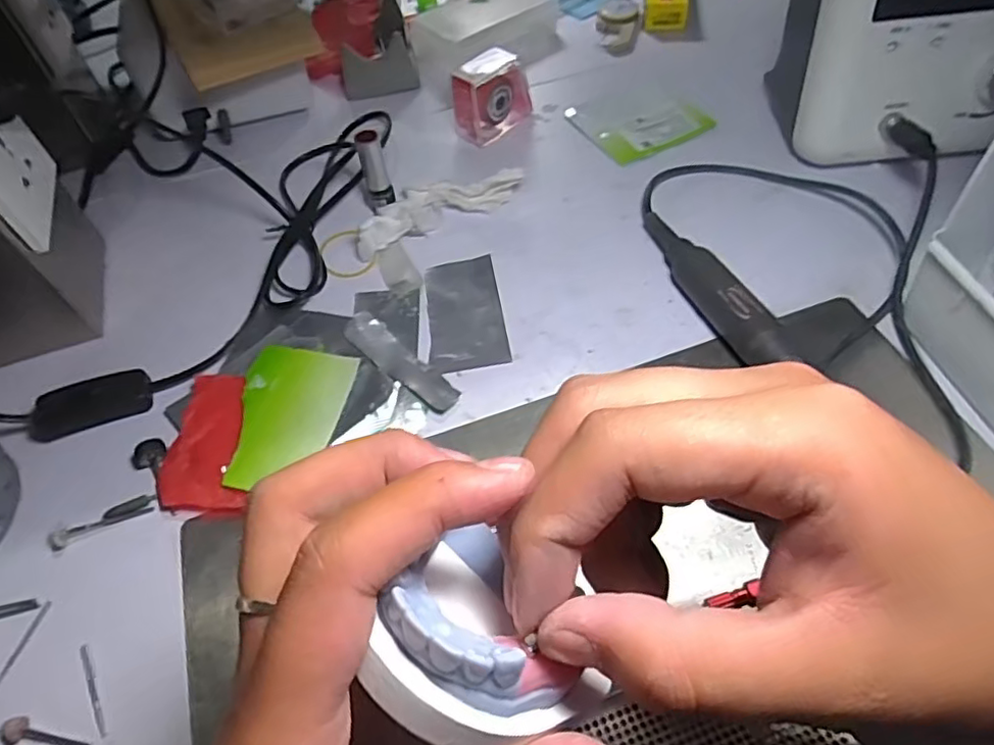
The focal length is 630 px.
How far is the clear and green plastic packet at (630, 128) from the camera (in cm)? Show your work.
Endpoints: (564, 111), (715, 123)
Actual span ≈ 12.0 cm
Apparent span = √((715 − 564)² + (123 − 111)²) = 151 px
Depth = focal length × actual span ÷ apparent span = 630 × 12.0 ÷ 151 = 50.1 cm
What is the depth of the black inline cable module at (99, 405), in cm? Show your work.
Endpoints: (28, 422), (152, 384)
Actual span ≈ 7.4 cm
Apparent span = √((152 − 28)² + (422 − 384)²) = 130 px
Depth = focal length × actual span ÷ apparent span = 630 × 7.4 ÷ 130 = 35.9 cm
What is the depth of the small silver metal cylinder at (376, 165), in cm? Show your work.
Endpoints: (361, 130), (383, 207)
Actual span ≈ 5.4 cm
Apparent span = √((383 − 361)² + (207 − 130)²) = 80 px
Depth = focal length × actual span ÷ apparent span = 630 × 5.4 ÷ 80 = 42.5 cm
